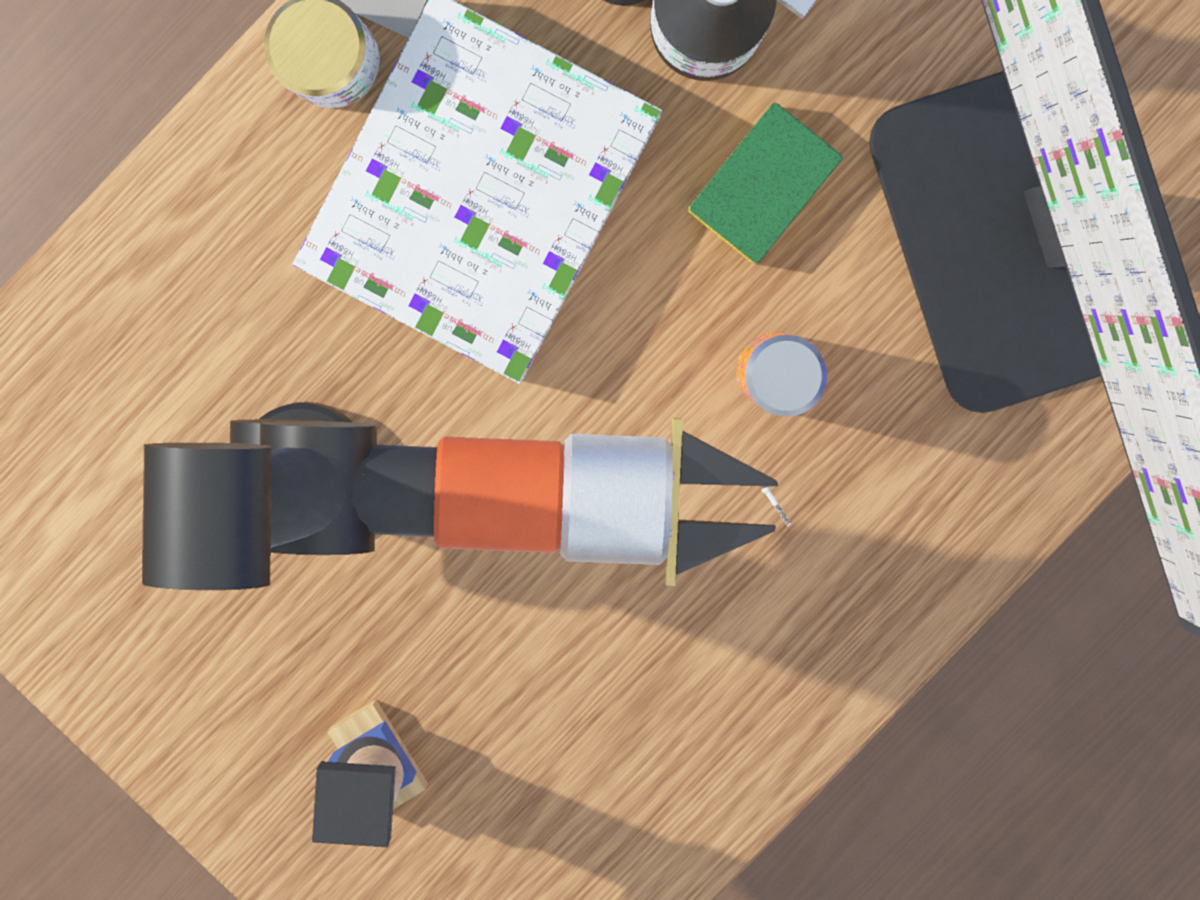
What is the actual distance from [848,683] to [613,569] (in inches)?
7.14

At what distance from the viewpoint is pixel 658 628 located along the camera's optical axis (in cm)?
201.8

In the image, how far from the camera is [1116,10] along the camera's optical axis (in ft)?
6.55

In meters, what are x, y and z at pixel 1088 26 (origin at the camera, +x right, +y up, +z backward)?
(0.256, 0.222, -1.526)

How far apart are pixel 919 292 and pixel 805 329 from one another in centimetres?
8.2

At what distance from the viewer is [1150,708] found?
270.7 centimetres

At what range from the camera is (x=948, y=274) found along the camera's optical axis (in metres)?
2.00

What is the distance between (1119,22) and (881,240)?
22.1cm

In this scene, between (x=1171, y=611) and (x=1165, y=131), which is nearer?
(x=1165, y=131)

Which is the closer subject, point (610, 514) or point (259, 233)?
point (610, 514)

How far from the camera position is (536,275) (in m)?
1.94

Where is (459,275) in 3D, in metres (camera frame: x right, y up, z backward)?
(-0.094, 0.117, -1.944)

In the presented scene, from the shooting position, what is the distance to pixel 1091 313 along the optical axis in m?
1.81

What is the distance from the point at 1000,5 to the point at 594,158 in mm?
307

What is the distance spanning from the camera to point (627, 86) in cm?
199.9

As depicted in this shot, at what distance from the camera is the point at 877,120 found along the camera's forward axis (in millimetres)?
1991

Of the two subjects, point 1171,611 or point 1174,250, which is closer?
point 1174,250
